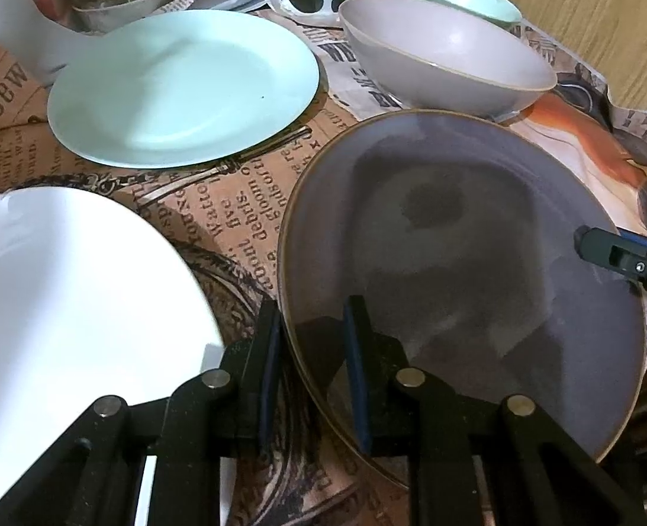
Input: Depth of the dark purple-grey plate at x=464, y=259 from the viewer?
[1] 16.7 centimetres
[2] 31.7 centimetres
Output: 1
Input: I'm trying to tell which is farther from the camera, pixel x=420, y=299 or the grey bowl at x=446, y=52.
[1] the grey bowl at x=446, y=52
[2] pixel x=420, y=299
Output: 1
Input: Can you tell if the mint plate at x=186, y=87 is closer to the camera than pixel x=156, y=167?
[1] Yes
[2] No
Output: 2
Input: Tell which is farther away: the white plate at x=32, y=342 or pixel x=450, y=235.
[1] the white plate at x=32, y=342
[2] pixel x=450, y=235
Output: 2
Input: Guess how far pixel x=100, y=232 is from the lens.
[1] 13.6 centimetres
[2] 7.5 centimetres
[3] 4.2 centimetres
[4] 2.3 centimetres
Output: 1
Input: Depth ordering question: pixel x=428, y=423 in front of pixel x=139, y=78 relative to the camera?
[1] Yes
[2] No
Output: 1
